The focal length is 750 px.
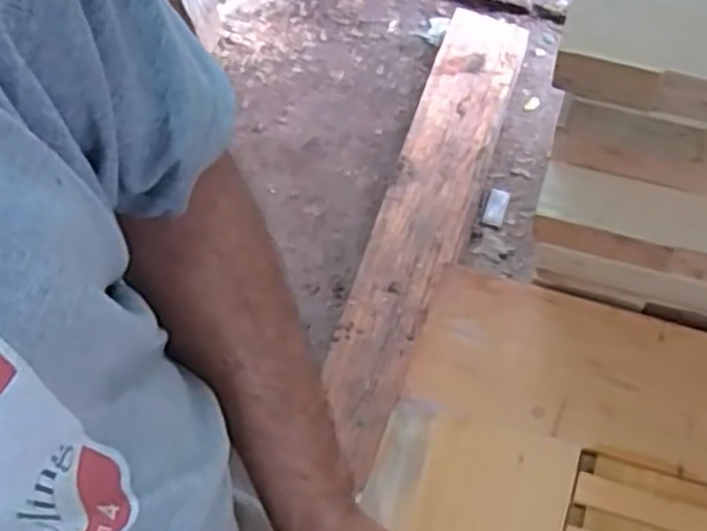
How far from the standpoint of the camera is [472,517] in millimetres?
585

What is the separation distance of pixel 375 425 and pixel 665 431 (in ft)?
2.96

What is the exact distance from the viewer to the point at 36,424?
0.26 m

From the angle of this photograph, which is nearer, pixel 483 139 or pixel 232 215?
pixel 232 215

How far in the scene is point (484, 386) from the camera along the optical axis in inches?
25.09

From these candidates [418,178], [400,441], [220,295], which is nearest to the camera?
[220,295]

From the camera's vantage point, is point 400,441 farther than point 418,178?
No

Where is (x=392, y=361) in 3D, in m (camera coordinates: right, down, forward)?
(0.088, 0.193, 1.513)

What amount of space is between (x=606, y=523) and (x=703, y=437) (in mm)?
112

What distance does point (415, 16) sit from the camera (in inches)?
81.13

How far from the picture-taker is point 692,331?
63.5cm

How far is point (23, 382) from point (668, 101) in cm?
45.2

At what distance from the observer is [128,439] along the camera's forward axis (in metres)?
0.33

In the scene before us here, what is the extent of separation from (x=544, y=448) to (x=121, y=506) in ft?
1.29

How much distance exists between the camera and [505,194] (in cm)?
175.1

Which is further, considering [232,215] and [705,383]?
[705,383]

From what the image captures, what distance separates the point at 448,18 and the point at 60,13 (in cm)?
186.2

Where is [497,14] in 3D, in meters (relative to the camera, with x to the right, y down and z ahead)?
(0.406, -0.689, 2.017)

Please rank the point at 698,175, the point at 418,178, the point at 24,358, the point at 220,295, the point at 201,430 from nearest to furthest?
the point at 24,358, the point at 201,430, the point at 220,295, the point at 698,175, the point at 418,178

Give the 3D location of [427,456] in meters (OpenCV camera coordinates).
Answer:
(0.065, 0.158, 0.617)

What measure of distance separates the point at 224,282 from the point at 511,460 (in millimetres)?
305

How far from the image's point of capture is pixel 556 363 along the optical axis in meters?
0.63

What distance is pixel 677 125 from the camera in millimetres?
528
